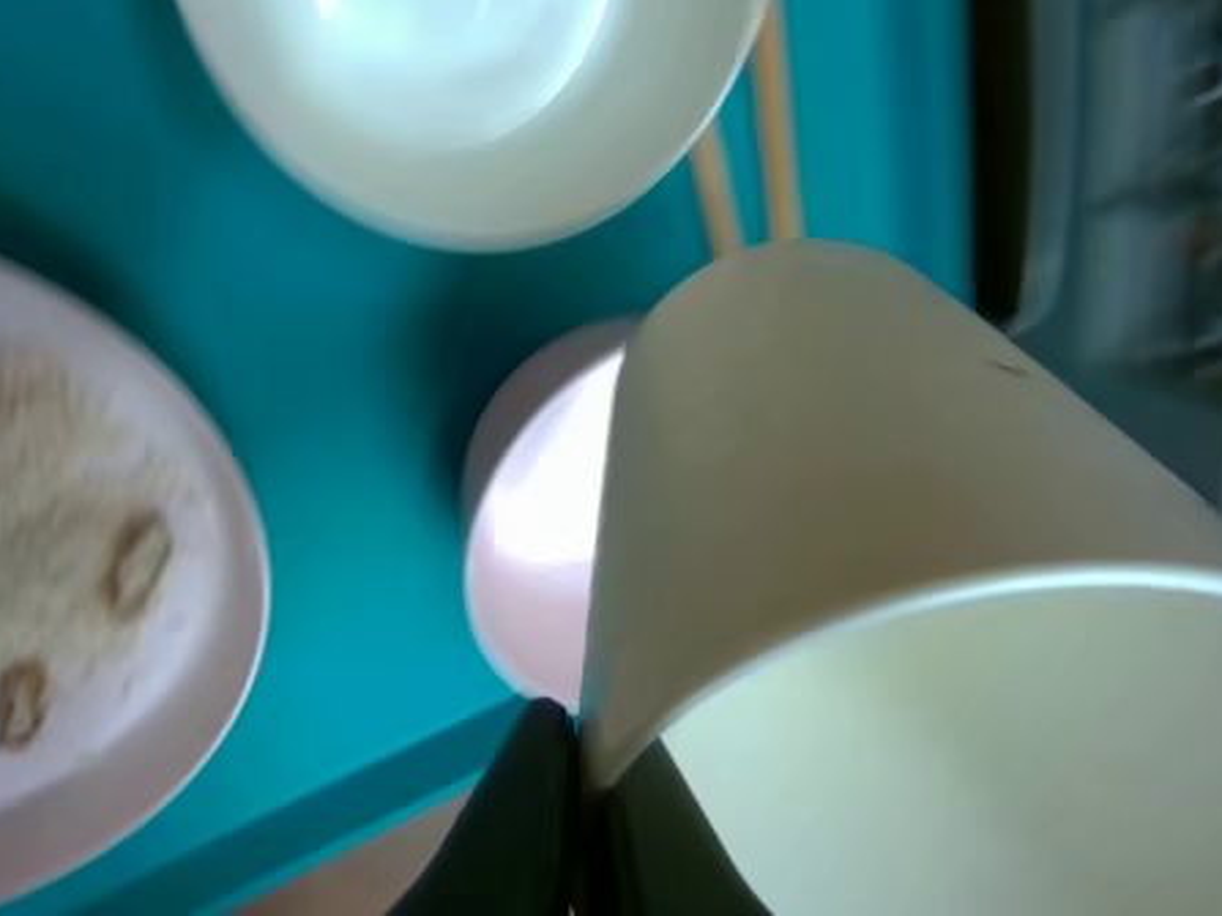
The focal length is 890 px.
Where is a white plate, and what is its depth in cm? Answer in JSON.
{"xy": [477, 77], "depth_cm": 21.3}
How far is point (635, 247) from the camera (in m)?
0.254
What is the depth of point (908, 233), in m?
0.283
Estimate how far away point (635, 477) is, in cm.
10.8
